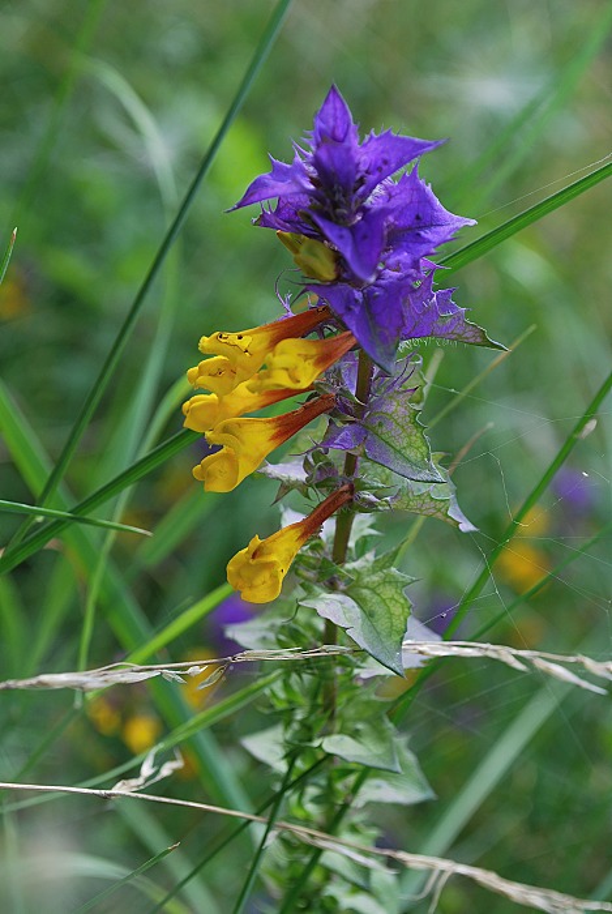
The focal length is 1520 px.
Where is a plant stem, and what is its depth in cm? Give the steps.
Position in the image: (345, 524)
Edge pixels: (332, 727), (363, 351)
Size in pixels = √((363 − 332)² + (727 − 351)²) = 377 px
Real size ≈ 4.6 cm
Depth = focal length × real size / size in pixels = 1520 × 4.6 / 377 = 18.5 cm
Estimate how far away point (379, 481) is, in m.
0.182
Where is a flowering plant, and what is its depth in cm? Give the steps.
Position in the image: (346, 432)
Edge pixels: (287, 909), (339, 93)
Size in pixels = √((339 − 287)² + (909 − 93)²) = 818 px
Real size ≈ 9.3 cm
Depth = focal length × real size / size in pixels = 1520 × 9.3 / 818 = 17.3 cm
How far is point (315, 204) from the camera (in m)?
0.167
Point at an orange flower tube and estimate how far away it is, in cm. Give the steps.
Position in the image: (251, 444)
Edge pixels: (196, 478), (332, 394)
Size in pixels = √((332 − 196)² + (478 − 394)²) = 160 px
Real size ≈ 1.8 cm
Depth = focal length × real size / size in pixels = 1520 × 1.8 / 160 = 17.1 cm
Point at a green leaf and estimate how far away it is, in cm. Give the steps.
Position in the image: (423, 496)
Edge pixels: (368, 470), (475, 528)
Size in pixels = √((475 − 368)² + (528 − 470)²) = 122 px
Real size ≈ 1.4 cm
Depth = focal length × real size / size in pixels = 1520 × 1.4 / 122 = 17.4 cm
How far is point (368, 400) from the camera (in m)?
0.177
